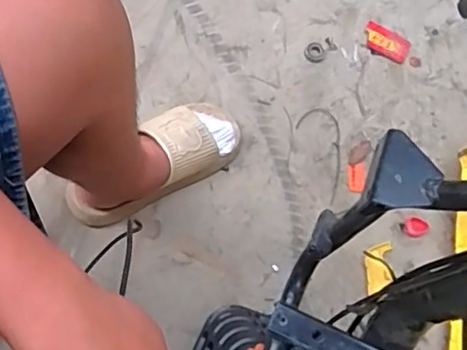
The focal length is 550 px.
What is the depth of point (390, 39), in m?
0.962
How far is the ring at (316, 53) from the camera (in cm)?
95.1
